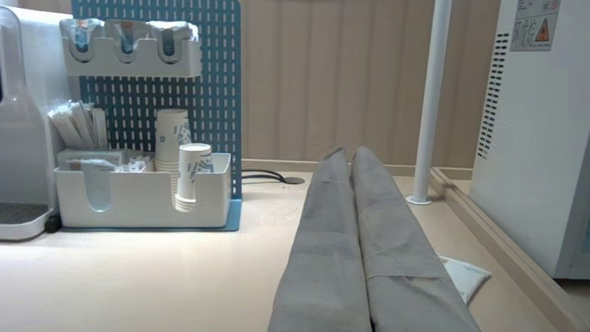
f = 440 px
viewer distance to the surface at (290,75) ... 1.082 metres
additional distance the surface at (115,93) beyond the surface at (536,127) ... 0.161 metres
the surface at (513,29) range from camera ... 0.753 metres
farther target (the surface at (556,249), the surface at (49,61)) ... the surface at (49,61)
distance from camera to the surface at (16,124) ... 0.726 metres
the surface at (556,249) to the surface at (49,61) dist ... 0.826 metres
